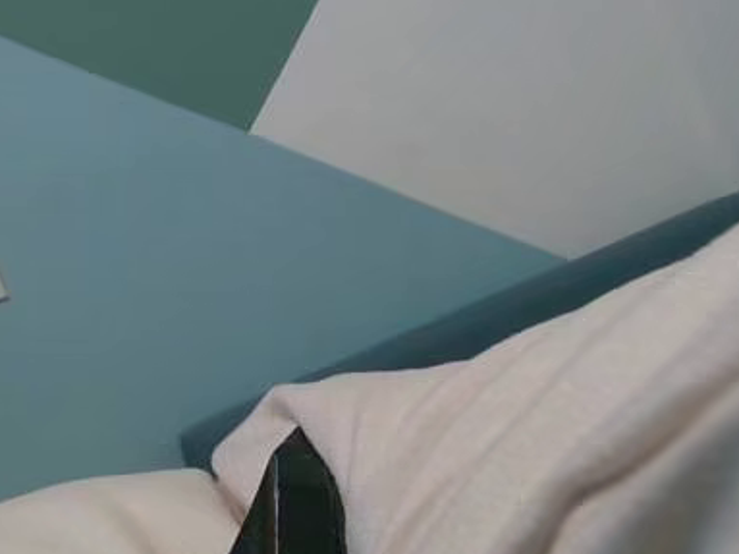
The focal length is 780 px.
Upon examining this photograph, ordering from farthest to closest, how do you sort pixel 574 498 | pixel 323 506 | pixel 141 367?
pixel 141 367 → pixel 323 506 → pixel 574 498

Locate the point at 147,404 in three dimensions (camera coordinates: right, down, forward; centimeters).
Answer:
(-25.7, 14.8, 87.9)

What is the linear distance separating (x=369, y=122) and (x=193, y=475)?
2.871 ft

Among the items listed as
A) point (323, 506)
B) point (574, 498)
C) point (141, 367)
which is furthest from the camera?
point (141, 367)

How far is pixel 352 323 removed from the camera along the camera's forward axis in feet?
3.155

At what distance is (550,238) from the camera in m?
1.075

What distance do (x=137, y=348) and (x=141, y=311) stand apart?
0.142 ft

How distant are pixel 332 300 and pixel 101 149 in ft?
1.079

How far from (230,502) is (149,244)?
2.724 ft

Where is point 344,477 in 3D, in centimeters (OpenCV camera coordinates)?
(-0.3, 2.3, 8.9)

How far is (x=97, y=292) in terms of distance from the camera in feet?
2.896

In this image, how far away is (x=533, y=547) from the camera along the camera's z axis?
0.200ft

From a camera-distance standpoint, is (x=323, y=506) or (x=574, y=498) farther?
(x=323, y=506)

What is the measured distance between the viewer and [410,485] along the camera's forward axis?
0.077 meters

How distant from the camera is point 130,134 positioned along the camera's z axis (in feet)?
3.014

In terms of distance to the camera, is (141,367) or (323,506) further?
(141,367)

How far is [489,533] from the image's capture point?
62 millimetres

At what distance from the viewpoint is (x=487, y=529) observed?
2.46 inches

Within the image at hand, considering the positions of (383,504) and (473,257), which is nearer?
(383,504)

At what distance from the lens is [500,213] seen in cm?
105.0

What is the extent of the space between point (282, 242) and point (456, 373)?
0.873 meters

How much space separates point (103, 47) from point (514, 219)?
1.828 feet

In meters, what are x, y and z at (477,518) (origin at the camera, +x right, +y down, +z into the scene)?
(0.009, 0.020, 0.064)
